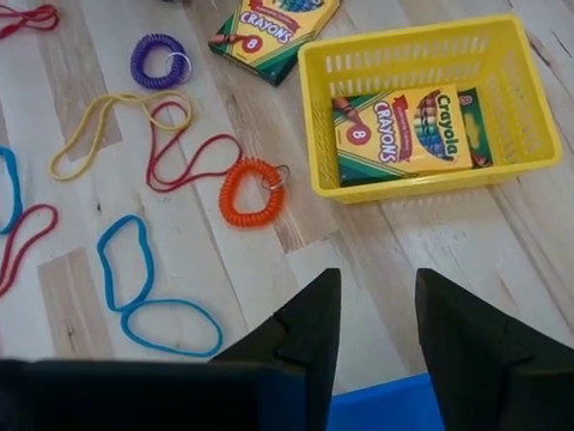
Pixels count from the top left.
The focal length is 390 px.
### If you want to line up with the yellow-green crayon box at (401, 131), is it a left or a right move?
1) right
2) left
1

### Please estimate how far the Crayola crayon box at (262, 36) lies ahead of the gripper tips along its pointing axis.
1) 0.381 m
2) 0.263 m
2

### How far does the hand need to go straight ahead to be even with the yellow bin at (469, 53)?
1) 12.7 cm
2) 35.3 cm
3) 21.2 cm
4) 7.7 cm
3

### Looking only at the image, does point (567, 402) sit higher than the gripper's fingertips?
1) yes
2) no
2

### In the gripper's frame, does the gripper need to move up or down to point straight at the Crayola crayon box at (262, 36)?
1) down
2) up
2

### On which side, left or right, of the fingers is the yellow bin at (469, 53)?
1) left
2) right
2

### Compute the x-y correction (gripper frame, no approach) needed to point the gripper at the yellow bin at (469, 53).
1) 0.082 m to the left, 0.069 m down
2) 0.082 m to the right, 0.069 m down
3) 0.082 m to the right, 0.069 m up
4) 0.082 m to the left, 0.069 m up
3

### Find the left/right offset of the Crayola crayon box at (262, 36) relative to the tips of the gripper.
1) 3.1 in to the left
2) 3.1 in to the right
1

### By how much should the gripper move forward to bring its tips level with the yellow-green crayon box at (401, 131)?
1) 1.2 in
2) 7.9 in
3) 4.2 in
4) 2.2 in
2

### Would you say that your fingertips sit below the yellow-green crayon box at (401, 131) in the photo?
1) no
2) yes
2

